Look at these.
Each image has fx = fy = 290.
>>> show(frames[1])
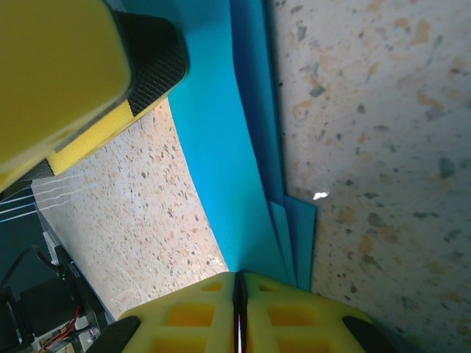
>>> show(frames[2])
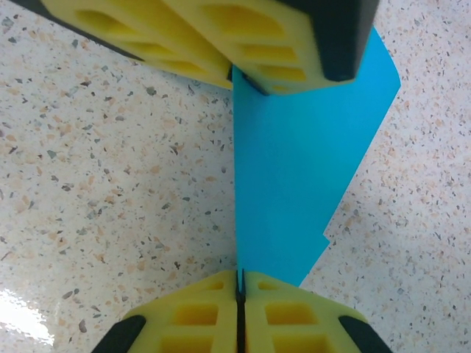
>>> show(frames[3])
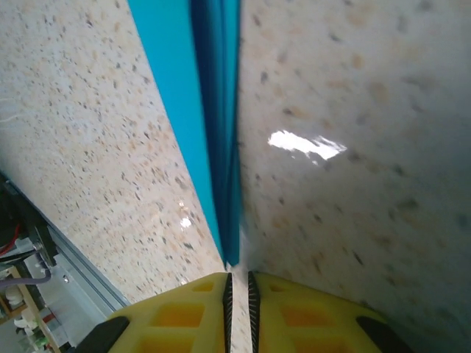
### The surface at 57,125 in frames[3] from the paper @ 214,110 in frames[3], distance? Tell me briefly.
The distance is about 135 millimetres.

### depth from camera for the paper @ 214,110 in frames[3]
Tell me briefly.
Depth: 71 millimetres.

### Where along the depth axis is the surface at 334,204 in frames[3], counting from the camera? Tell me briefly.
About 63 millimetres.

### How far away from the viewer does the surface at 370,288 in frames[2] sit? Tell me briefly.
About 135 millimetres.

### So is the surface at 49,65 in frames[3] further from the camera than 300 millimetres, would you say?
no

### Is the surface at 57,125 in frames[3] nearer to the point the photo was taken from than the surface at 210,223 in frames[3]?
no

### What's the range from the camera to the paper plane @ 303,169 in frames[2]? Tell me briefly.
Maybe 125 millimetres.

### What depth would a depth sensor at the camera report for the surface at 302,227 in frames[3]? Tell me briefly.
I'd say 71 millimetres.

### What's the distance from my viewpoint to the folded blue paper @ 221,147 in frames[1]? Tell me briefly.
The folded blue paper @ 221,147 in frames[1] sits about 81 millimetres away.

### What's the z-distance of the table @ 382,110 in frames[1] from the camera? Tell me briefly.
50 millimetres, roughly.

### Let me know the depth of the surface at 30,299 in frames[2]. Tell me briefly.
I'd say 92 millimetres.

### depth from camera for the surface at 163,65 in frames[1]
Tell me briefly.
I'd estimate 79 millimetres.

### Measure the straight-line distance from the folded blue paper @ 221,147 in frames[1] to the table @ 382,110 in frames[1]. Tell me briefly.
About 43 millimetres.

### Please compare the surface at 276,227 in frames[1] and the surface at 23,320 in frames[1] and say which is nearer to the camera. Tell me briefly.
Pretty sure it's the surface at 276,227 in frames[1].

